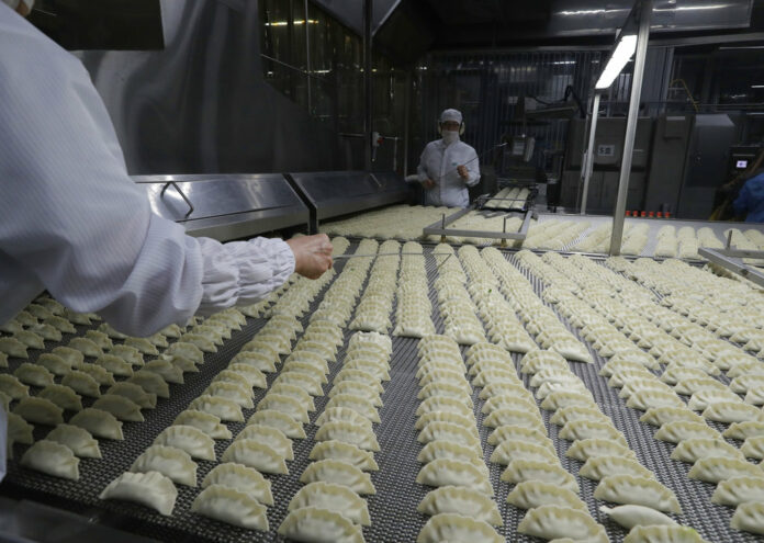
- Can the hand, opened 1m, get around the worker in white coat near (448, 165)? Reply YES or NO.
= YES
- Please report the distance between the lens and the metal support column near (590, 151). Use m. Number only.
= 4.54
